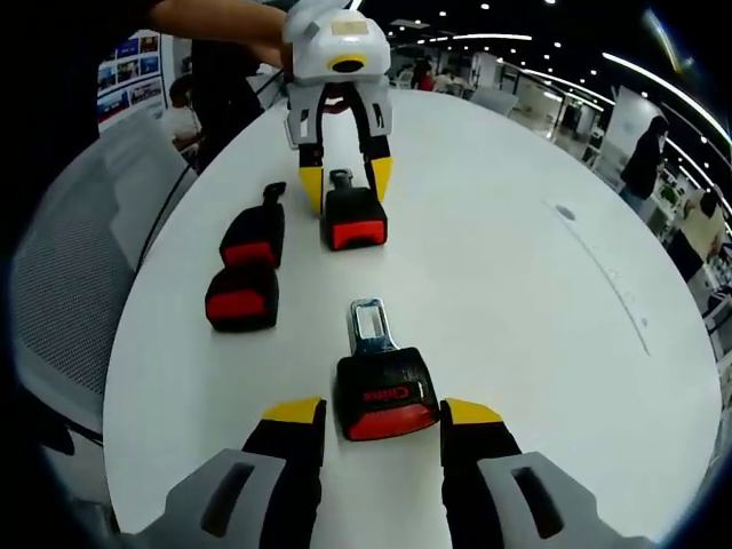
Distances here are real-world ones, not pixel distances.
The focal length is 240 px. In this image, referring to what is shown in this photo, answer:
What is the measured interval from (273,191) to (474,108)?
1106 mm

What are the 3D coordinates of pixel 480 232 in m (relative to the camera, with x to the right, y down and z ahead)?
(0.116, -0.055, 0.241)

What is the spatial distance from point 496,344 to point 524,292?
0.068 metres

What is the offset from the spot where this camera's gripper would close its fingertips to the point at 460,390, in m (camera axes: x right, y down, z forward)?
(0.052, 0.008, 0.016)

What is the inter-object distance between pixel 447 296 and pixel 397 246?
2.62 inches

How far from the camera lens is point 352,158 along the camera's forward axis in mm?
345

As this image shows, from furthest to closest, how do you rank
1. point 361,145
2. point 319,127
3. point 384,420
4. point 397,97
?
point 397,97
point 361,145
point 319,127
point 384,420

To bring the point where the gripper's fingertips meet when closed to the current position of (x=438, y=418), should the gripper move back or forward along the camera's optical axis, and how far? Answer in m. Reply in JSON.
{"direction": "back", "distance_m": 0.023}

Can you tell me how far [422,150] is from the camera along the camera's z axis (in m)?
0.383

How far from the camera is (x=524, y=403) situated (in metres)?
0.133

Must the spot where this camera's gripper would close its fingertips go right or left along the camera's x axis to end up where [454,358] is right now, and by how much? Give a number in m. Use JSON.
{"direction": "right", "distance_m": 0.051}

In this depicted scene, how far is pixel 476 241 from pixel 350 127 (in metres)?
0.423

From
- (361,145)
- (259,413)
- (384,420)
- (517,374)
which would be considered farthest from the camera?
(361,145)

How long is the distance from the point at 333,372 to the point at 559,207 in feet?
1.405

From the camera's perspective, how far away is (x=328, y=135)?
425mm

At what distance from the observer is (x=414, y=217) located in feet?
0.815

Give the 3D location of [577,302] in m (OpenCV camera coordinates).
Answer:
(0.214, 0.020, 0.190)

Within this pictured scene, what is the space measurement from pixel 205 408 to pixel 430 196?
312mm

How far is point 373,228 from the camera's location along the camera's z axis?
0.200 m

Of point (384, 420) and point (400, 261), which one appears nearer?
point (384, 420)

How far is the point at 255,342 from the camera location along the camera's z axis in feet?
0.509

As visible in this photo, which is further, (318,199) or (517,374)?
(318,199)

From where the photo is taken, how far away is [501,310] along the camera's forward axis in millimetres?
181

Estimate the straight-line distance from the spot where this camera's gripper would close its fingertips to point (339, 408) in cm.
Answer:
3.0

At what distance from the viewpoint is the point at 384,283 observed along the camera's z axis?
0.633 feet

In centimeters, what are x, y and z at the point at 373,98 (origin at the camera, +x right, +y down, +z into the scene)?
(-0.1, -17.5, 18.1)

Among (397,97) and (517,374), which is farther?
(397,97)
